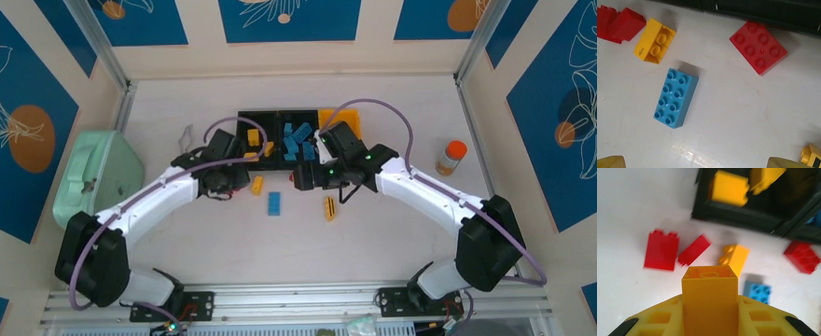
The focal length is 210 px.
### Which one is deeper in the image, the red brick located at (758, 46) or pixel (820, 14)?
The red brick located at (758, 46)

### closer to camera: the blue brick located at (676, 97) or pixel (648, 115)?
The blue brick located at (676, 97)

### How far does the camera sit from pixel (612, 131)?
29.1 cm

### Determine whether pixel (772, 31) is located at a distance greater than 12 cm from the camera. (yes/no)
Yes

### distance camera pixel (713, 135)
23.1 cm

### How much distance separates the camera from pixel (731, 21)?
22.9 cm

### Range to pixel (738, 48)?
20.6 cm

